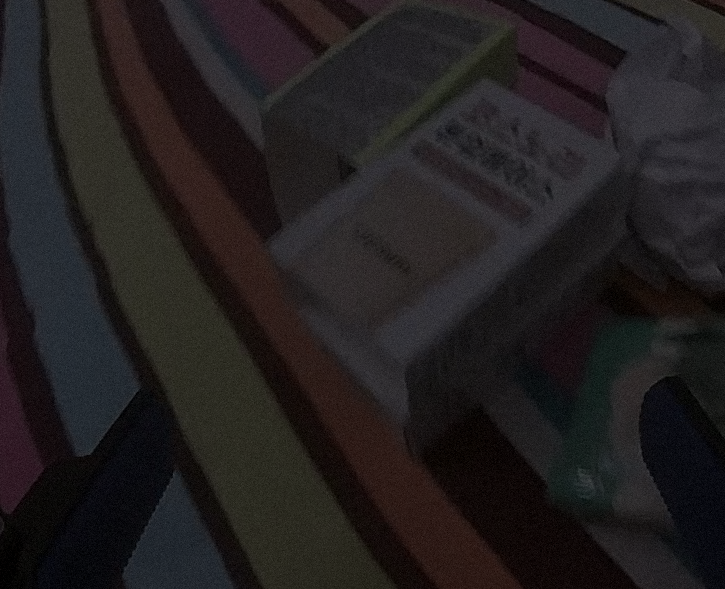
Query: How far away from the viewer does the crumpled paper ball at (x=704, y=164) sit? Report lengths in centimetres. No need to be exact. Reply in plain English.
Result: It's about 15 centimetres away.
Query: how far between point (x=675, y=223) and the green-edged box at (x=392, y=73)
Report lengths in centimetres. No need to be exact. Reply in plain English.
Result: 9 centimetres or so.
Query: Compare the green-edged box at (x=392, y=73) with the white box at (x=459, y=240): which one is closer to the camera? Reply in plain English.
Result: Looks like the white box.
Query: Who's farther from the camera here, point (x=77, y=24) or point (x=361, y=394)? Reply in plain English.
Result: Point (x=77, y=24) is farther.
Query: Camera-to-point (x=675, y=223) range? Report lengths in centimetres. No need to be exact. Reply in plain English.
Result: About 15 centimetres from the camera.
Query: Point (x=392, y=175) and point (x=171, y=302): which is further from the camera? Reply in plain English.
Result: My answer is point (x=171, y=302).
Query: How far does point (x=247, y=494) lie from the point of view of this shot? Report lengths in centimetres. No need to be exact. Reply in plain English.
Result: Roughly 17 centimetres from the viewpoint.
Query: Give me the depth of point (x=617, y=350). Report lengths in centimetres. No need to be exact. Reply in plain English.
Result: It's about 16 centimetres away.
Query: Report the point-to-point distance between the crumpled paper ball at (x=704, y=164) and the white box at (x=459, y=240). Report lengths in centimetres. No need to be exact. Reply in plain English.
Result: Around 7 centimetres.
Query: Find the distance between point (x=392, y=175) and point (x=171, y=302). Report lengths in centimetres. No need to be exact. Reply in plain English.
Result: About 11 centimetres apart.
